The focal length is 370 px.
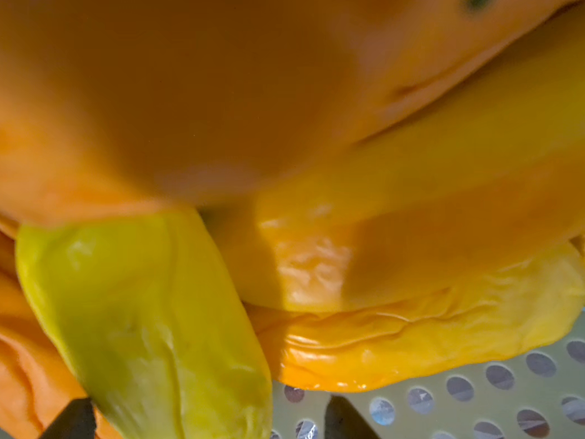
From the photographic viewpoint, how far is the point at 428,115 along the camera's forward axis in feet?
0.283

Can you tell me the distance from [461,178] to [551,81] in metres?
0.023

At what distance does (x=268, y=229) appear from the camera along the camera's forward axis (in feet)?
0.299

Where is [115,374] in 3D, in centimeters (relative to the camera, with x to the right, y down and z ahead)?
(-4.0, 3.3, 7.9)

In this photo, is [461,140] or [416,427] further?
[416,427]

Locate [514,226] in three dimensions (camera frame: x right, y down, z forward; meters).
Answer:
(0.052, 0.001, 0.106)

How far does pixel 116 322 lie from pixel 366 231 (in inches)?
2.43

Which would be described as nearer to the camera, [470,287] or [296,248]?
[296,248]

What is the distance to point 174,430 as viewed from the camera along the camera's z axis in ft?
0.282

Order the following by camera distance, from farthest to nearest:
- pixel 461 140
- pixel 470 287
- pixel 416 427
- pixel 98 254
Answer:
pixel 416 427 → pixel 470 287 → pixel 461 140 → pixel 98 254

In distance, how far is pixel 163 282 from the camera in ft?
0.244

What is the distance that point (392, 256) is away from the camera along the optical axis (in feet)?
0.337

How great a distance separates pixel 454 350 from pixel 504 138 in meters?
0.073

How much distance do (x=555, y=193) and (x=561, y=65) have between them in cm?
2.9

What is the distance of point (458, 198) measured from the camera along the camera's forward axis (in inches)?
3.92

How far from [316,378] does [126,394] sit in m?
0.068

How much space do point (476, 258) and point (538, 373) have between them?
0.251 ft

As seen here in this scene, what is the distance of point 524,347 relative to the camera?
0.490ft

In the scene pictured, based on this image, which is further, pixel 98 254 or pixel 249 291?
pixel 249 291

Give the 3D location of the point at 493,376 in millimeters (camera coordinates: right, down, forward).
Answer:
(69, 53, 158)

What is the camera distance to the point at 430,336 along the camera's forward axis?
0.433 feet

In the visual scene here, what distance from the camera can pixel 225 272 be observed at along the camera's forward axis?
0.091 metres

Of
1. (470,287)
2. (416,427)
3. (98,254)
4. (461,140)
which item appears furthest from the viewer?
(416,427)
